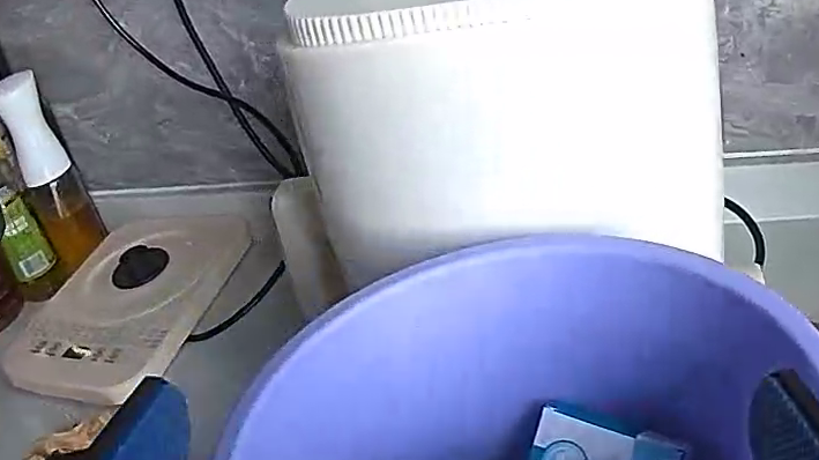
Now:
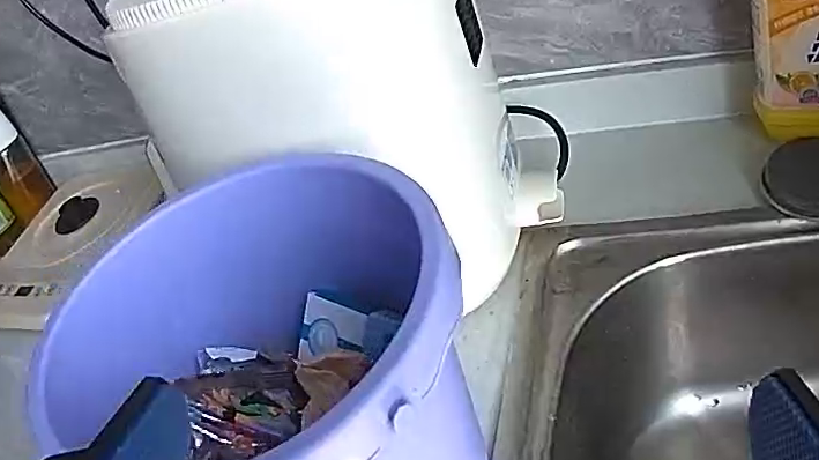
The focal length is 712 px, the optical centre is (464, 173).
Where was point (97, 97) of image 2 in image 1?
[174, 132]
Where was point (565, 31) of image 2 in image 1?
[748, 111]
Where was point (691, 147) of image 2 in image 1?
out of view
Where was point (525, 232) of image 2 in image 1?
hidden
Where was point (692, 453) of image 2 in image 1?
out of view
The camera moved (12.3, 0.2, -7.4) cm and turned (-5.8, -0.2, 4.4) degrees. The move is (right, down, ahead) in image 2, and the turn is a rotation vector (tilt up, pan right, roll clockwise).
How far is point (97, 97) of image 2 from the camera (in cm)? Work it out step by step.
Match in image 1: (174, 132)
Lens distortion: too large to triangulate
Depth by eye ≈ 68.2 cm
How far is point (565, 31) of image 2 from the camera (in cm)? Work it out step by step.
Match in image 1: (748, 111)
Lens distortion: too large to triangulate
Depth by eye ≈ 55.5 cm
